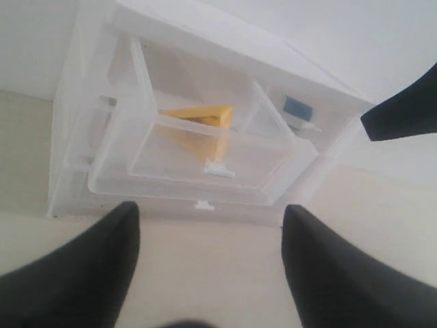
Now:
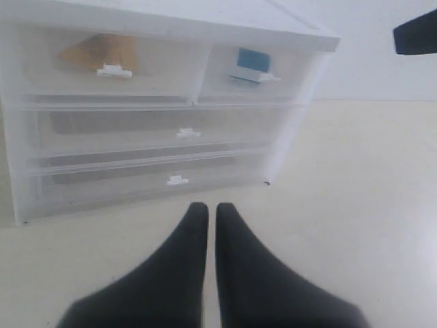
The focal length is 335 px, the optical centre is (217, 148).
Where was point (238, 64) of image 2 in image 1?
[284, 110]
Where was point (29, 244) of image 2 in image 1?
[57, 238]
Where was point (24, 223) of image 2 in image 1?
[55, 216]
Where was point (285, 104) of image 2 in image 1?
[316, 155]
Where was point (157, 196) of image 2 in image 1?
[180, 218]
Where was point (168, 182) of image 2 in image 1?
[195, 206]
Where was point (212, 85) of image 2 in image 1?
[259, 122]
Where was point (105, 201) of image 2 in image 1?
hidden
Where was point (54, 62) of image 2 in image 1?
[135, 73]
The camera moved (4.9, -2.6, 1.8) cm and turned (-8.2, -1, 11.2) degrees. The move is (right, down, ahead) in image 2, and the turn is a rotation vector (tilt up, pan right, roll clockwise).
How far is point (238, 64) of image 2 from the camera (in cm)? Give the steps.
Match in image 1: (284, 110)
Lens distortion: small
Corrected for the turn = (284, 110) rotated by (8.2, 1, -11.2) degrees = (278, 47)
Parallax in x = 278 - 238 = 40 px
Pixels from centre = 278 - 217 = 61 px
Depth = (focal length * move right - pixels from centre * move ahead) / parallax = (335 * 4.9 - 61 * 1.8) / 40 = (1641.5 - 109.8) / 40 = 1531.7 / 40 = 38.3 cm
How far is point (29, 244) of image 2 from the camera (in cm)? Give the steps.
Match in image 1: (57, 238)
Lens distortion: small
Corrected for the turn = (57, 238) rotated by (8.2, 1, -11.2) degrees = (84, 215)
Parallax in x = 84 - 29 = 55 px
Pixels from centre = 84 - 217 = -133 px
Depth = (focal length * move right - pixels from centre * move ahead) / parallax = (335 * 4.9 - (-133) * 1.8) / 55 = (1641.5 - (-239.4)) / 55 = 1880.9 / 55 = 34.2 cm
